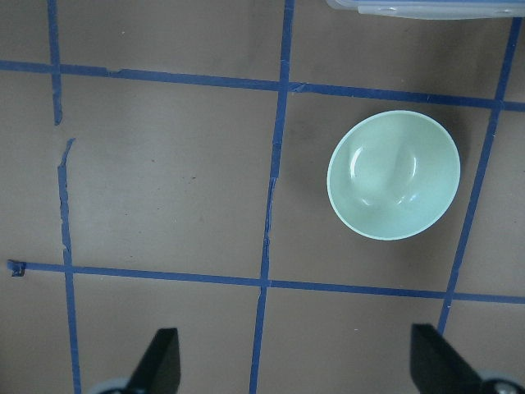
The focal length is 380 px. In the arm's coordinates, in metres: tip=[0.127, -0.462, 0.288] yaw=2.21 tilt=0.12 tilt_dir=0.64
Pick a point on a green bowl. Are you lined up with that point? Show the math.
Green bowl: at (392, 180)
Where the gripper would land: (274, 189)
Offset right in the image: about 0.137 m
Offset up in the image: about 0.009 m
Image right, in the arm's axes = (cos(yaw), sin(yaw)) = (cos(2.21), sin(2.21)) = (-0.597, 0.803)
Image up, in the arm's axes = (-sin(yaw), cos(yaw)) = (-0.803, -0.597)
Move = offset right * image right + offset up * image up = 0.137 * (-0.597, 0.803) + 0.009 * (-0.803, -0.597) = (-0.089, 0.105) m
Target = tip + move = (0.127, -0.462) + (-0.089, 0.105) = (0.038, -0.357) m
Length of the move = sqrt((-0.089)^2 + 0.105^2) = 0.138 m
Lined up (within 0.02 m)? 0.138 >= 0.02, so no
